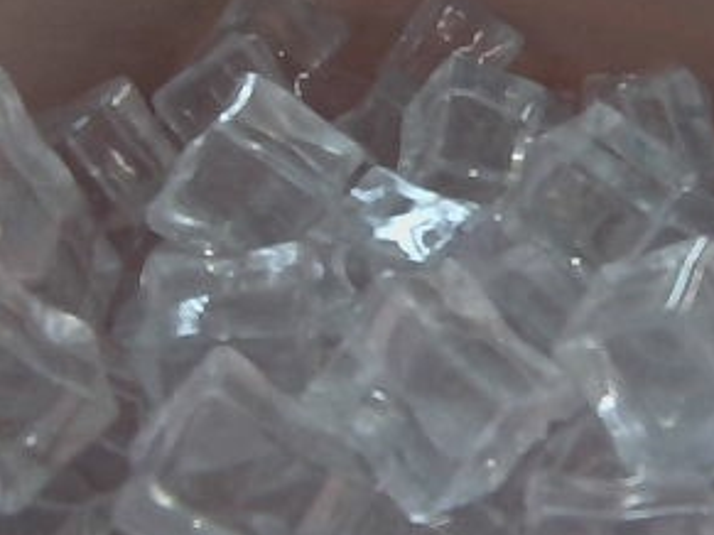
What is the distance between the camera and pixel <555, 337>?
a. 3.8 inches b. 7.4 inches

b

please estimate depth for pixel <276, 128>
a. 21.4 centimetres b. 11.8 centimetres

a

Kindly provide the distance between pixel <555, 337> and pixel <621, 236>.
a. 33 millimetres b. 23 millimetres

a

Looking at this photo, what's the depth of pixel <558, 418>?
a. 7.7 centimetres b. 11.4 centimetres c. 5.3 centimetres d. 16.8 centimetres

d

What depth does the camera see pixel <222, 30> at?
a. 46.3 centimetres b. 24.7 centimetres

b

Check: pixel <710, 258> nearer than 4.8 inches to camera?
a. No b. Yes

a

